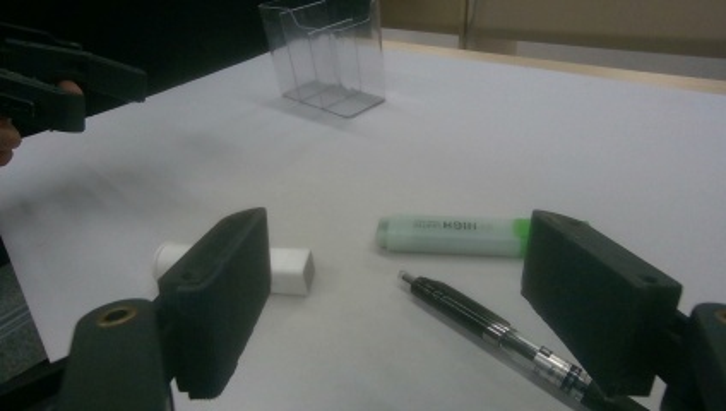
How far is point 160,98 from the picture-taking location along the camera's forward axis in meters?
0.496

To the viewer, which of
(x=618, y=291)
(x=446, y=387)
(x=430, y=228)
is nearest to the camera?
(x=618, y=291)

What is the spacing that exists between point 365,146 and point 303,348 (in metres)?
0.200

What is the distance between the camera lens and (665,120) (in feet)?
1.037

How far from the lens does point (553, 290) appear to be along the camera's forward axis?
0.286 feet

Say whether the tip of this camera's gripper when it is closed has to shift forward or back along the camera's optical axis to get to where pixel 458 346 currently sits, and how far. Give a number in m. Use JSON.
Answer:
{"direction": "forward", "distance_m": 0.064}

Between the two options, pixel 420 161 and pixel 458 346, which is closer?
pixel 458 346

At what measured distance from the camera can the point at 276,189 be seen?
29.8 cm

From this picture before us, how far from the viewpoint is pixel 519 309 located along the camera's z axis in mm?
188

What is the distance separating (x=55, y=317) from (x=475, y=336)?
23.9 cm

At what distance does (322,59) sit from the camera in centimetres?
37.1

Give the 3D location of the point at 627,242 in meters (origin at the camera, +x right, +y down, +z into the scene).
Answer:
(0.154, 0.021, 0.215)

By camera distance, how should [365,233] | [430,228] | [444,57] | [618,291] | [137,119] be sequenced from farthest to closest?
1. [444,57]
2. [137,119]
3. [365,233]
4. [430,228]
5. [618,291]

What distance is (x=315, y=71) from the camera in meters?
0.383

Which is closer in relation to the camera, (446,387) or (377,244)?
(446,387)

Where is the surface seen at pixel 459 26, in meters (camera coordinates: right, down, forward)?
(0.425, -0.781, 1.618)

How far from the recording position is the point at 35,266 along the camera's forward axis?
0.256 m

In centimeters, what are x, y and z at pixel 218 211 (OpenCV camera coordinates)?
(-11.0, 0.5, 28.3)

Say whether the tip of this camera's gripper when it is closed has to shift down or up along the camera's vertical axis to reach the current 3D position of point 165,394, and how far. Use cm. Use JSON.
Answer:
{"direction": "down", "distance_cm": 1.7}

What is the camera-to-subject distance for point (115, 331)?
0.057m

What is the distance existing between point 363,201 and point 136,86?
19.7 cm

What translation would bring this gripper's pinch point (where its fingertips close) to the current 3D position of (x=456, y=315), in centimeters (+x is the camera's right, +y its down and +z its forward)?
(3.7, 4.8, 7.0)

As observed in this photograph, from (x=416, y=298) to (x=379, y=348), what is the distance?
0.116 ft

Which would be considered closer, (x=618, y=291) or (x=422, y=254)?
(x=618, y=291)

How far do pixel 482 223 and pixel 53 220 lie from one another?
0.328m

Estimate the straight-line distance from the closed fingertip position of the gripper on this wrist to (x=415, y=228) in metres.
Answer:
0.112

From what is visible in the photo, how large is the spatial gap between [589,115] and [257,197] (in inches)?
11.94
